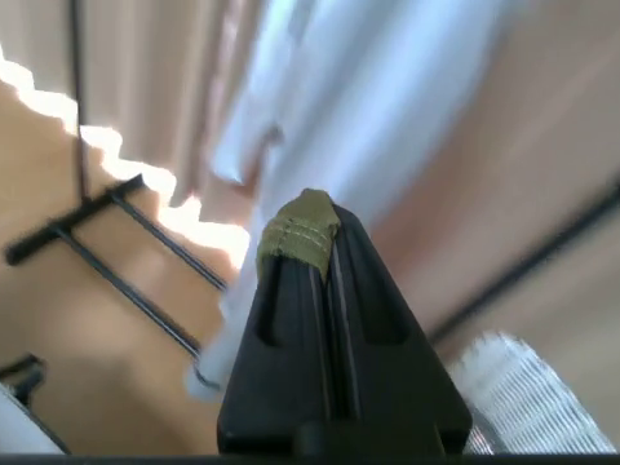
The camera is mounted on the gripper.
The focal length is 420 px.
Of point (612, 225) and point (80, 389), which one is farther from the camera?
That would be point (80, 389).
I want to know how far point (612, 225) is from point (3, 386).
Somewhere around 81.5 centimetres.
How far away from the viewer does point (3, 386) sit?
It's about 50.9 centimetres away.
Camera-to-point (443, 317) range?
Looks like 80.1 centimetres.
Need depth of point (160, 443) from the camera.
The depth is 73.8 centimetres.
